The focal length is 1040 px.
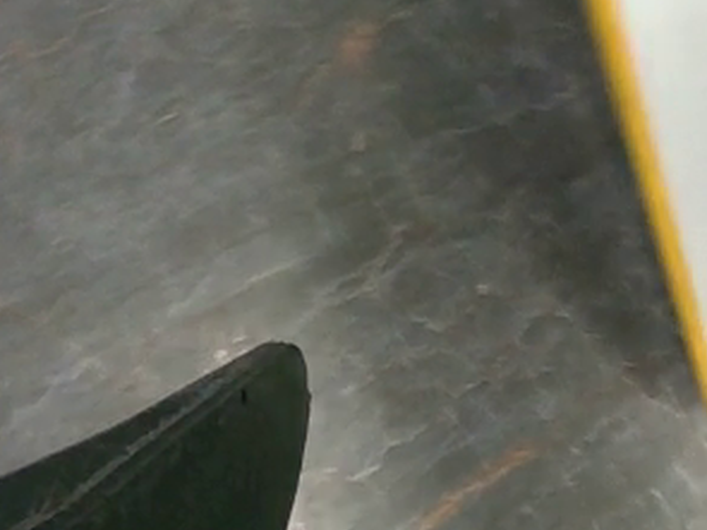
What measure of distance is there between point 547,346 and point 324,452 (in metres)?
0.091

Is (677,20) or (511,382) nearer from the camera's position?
(677,20)

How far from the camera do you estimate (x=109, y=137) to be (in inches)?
15.75

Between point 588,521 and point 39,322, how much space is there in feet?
0.693

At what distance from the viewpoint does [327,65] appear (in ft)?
1.311

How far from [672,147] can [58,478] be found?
0.697ft

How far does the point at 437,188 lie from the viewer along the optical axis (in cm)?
39.8

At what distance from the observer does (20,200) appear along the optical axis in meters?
0.400

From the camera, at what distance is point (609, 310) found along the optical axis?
396mm

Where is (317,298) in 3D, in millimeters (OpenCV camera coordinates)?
(-11, 12, 398)

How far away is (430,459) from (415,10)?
0.557 ft

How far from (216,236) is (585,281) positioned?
138 mm

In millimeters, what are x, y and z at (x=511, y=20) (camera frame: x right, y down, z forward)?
(61, -95, 399)

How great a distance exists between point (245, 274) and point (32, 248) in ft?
0.236

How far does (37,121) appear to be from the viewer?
40.1 centimetres

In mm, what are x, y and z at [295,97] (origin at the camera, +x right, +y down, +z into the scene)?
(-19, -62, 400)

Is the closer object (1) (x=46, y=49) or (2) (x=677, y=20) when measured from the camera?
(2) (x=677, y=20)

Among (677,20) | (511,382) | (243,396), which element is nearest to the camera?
(243,396)

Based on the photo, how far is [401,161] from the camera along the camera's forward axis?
0.399m

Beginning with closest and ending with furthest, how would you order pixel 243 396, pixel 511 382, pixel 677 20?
pixel 243 396, pixel 677 20, pixel 511 382

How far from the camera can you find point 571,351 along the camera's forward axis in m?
0.396

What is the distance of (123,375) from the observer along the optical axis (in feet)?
1.307
